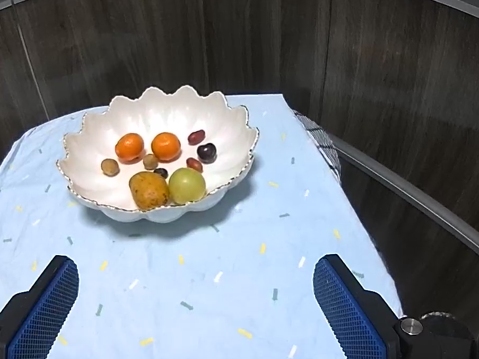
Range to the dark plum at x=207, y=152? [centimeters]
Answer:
48.3 cm.
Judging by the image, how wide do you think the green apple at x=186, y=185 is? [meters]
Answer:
0.047 m.
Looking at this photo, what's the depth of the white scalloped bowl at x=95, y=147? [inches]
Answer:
20.0 in.
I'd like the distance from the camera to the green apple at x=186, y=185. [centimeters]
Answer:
40.6 cm.
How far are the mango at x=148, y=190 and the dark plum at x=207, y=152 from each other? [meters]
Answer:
0.119 m.
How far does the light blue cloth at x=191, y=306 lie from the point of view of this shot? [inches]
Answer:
12.7 in.
